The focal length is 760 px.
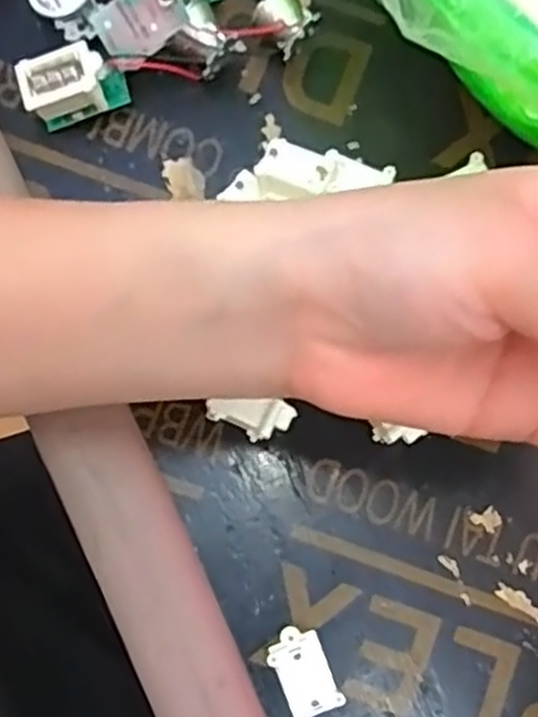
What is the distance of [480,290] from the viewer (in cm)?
17.4

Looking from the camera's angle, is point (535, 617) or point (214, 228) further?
point (535, 617)

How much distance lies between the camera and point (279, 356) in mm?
207

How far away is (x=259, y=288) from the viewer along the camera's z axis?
0.198 meters

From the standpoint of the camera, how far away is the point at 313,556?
262 mm

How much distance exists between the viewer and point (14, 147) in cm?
30.6

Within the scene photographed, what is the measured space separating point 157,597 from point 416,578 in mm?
90

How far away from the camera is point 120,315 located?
215 millimetres

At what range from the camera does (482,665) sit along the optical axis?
0.250 m

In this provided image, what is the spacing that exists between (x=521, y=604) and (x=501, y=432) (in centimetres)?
8.4

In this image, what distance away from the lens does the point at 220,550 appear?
0.863 ft

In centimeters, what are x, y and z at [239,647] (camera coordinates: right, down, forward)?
(-1.0, 10.0, 25.2)

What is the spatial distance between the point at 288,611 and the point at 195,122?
0.185 metres

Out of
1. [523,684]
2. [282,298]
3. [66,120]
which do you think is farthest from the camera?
[66,120]

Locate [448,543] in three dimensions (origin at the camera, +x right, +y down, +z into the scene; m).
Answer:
(0.064, 0.066, 0.261)

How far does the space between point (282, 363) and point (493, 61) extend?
0.306 feet

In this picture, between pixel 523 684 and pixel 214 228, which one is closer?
pixel 214 228

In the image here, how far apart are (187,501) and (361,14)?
7.80 inches

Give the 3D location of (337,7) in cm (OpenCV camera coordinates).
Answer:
(2.8, -13.1, 31.8)

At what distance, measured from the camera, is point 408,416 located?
0.211 m

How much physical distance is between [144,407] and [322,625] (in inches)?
3.93

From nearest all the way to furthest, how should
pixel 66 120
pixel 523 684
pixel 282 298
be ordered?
pixel 282 298, pixel 523 684, pixel 66 120

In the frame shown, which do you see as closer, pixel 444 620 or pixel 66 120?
pixel 444 620
